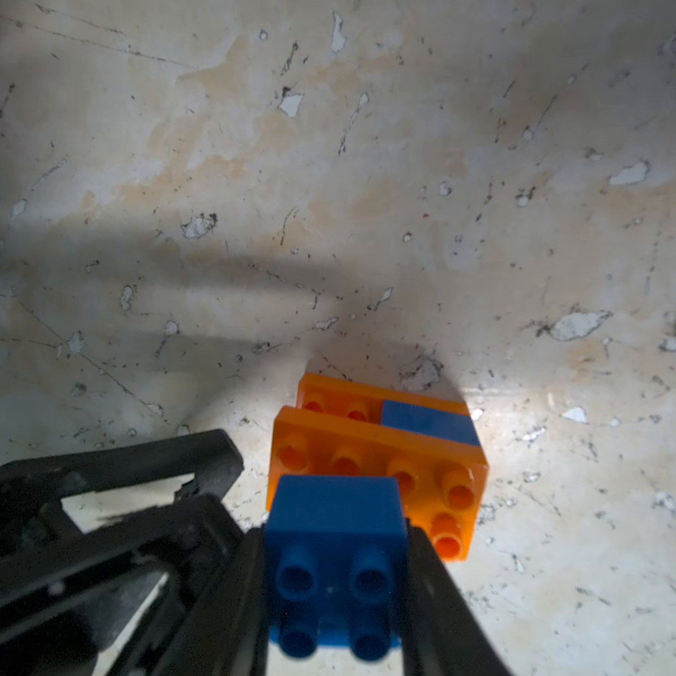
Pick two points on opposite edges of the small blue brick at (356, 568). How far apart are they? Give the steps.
Real size ≈ 2.9 cm
Edges: (267, 566), (405, 570)
Size in the image = sqrt((405 - 267)^2 + (570 - 566)^2) = 138 px
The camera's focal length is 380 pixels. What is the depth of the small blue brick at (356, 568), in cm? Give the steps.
Distance from the camera = focal length * real size / size in the image = 380 * 2.9 / 138 = 8.0 cm
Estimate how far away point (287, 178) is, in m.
0.134
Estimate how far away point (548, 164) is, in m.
0.120
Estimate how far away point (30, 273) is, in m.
0.161
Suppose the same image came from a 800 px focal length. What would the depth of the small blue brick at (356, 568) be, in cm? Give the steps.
Distance from the camera = focal length * real size / size in the image = 800 * 2.9 / 138 = 16.8 cm
